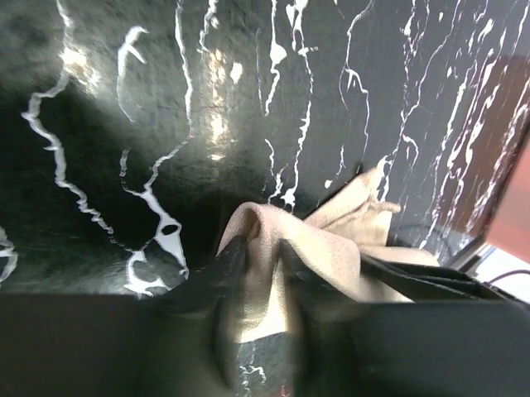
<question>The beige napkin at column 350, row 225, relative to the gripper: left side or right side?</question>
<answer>right</answer>
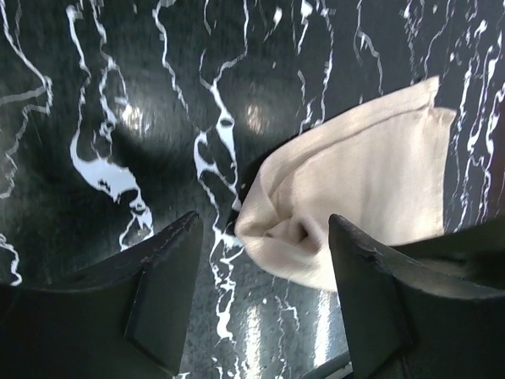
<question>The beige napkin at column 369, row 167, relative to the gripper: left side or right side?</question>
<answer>right</answer>
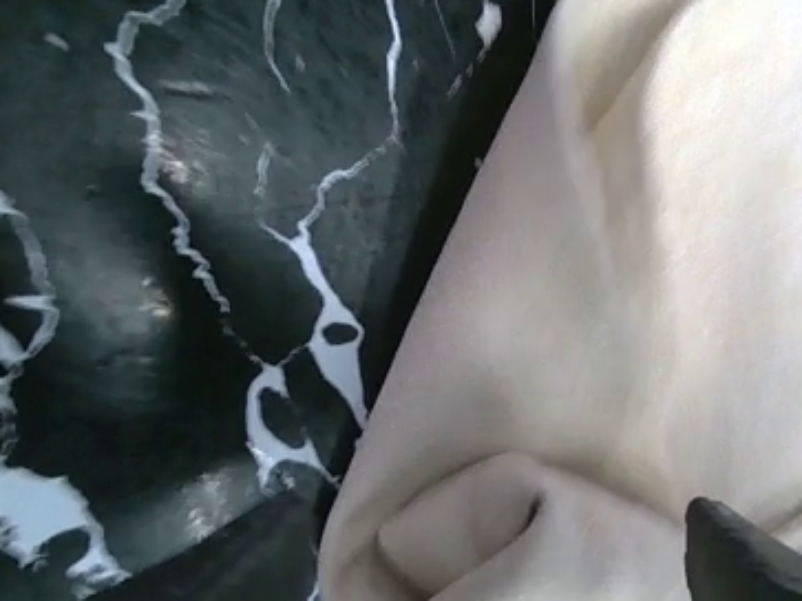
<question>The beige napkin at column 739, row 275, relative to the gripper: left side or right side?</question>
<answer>right</answer>
